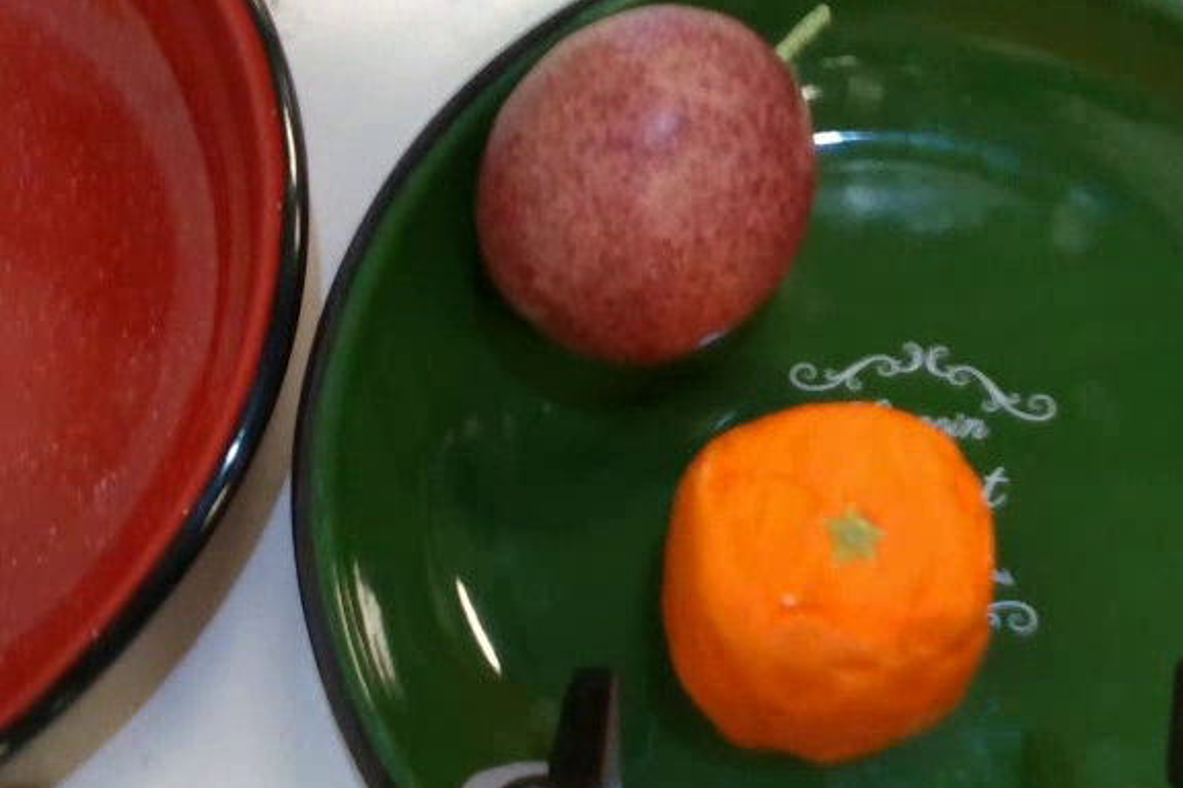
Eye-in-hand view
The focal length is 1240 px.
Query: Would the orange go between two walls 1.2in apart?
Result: No.
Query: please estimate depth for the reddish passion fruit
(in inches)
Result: Looks like 8.3in.
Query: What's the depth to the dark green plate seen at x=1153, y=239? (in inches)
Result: The camera is 10.4in from the dark green plate seen at x=1153, y=239.
